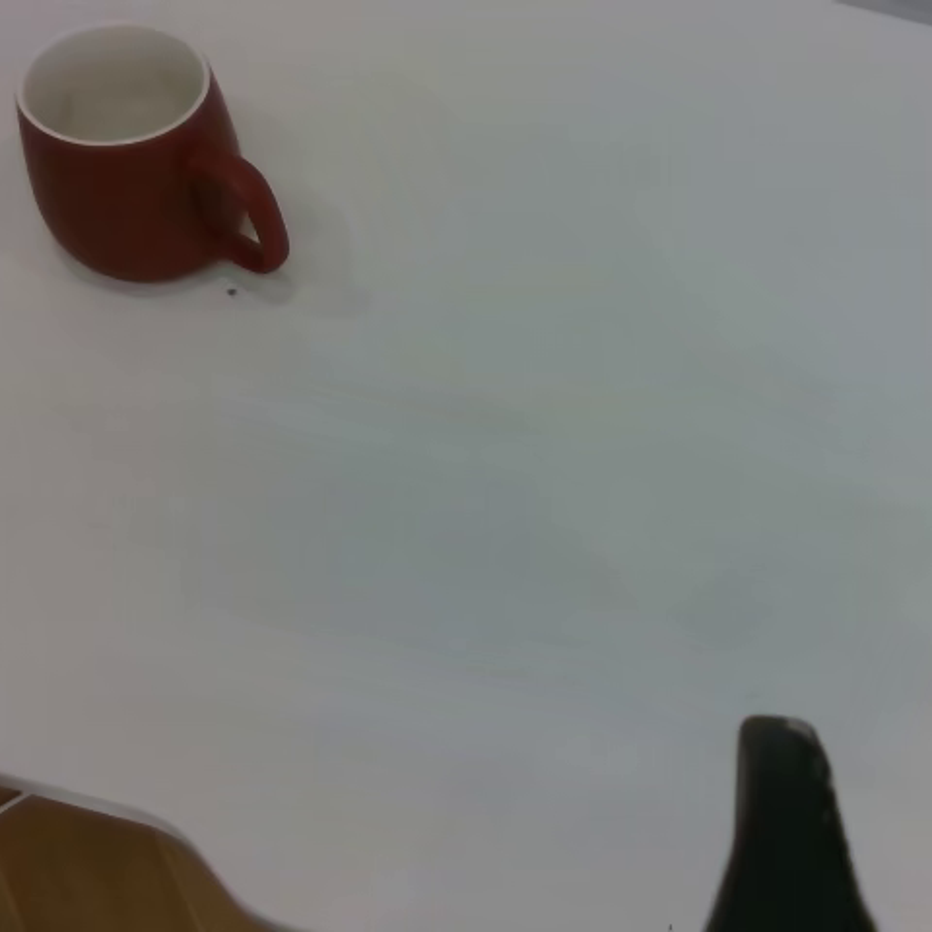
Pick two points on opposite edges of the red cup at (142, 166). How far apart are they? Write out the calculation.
True size: about 9.5 cm
Edges: (41, 216), (231, 123)
Size in pixels = sqrt((231 - 41)^2 + (216 - 123)^2) = 212 px
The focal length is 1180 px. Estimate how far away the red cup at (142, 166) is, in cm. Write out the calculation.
Depth = focal length * true size / size in pixels = 1180 * 9.5 / 212 = 52.9 cm
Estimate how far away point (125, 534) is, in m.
0.502
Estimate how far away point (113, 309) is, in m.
0.560
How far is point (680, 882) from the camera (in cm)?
44.9
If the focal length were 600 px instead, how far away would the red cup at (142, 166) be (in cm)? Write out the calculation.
Depth = focal length * true size / size in pixels = 600 * 9.5 / 212 = 26.9 cm
